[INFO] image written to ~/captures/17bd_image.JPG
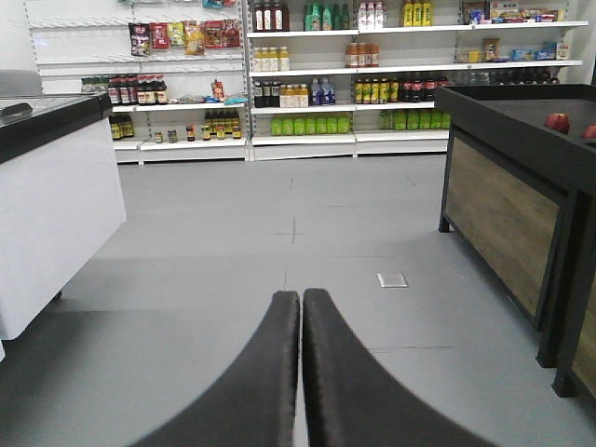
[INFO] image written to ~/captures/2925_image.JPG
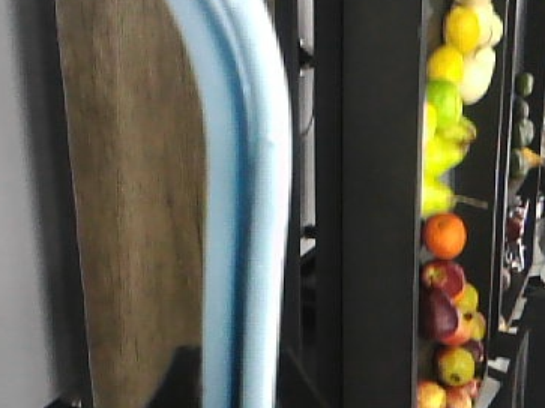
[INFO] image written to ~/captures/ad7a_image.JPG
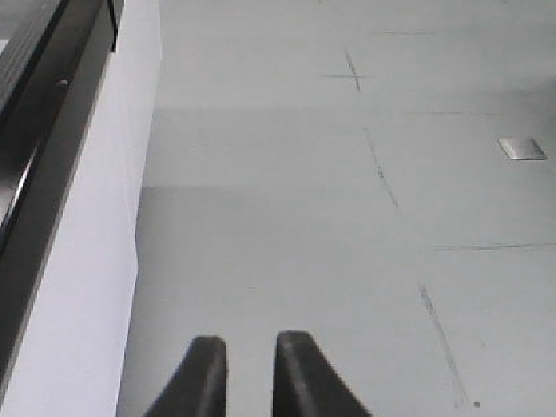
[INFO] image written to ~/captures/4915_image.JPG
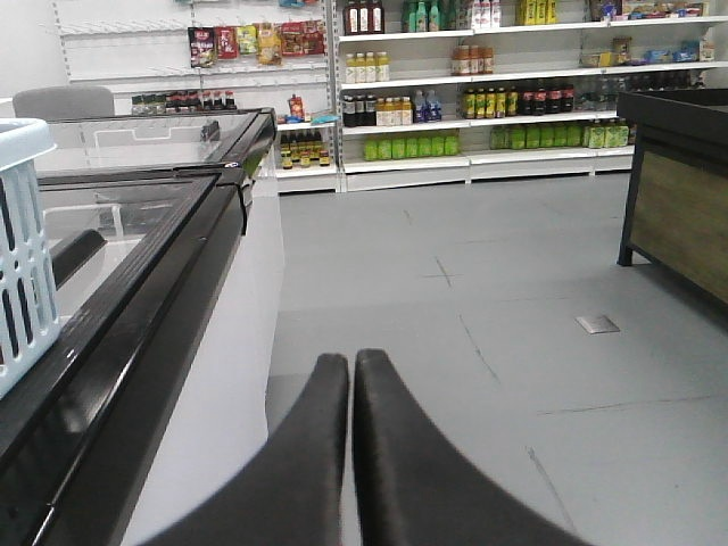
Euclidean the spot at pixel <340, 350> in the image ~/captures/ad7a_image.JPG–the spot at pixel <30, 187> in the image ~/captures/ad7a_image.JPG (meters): 1.05
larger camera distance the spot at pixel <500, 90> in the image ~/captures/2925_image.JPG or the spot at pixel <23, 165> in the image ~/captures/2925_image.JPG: spot at pixel <500, 90> in the image ~/captures/2925_image.JPG
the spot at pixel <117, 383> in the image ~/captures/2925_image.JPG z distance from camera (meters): 1.38
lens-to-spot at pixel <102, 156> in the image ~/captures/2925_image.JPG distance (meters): 1.25
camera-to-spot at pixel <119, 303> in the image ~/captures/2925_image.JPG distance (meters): 1.32
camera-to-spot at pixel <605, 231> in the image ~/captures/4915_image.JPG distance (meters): 2.98
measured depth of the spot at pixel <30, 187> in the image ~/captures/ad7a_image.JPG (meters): 0.45
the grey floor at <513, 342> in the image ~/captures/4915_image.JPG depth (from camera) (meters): 1.97
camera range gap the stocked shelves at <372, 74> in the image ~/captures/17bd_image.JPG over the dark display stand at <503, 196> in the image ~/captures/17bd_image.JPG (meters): 2.35
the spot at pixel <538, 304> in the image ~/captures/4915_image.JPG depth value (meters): 2.24
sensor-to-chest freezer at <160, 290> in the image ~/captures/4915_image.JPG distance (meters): 0.49
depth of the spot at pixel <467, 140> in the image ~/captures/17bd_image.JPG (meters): 2.04
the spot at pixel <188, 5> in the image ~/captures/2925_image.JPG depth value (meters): 0.08
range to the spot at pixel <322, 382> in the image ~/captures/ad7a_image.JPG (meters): 0.10
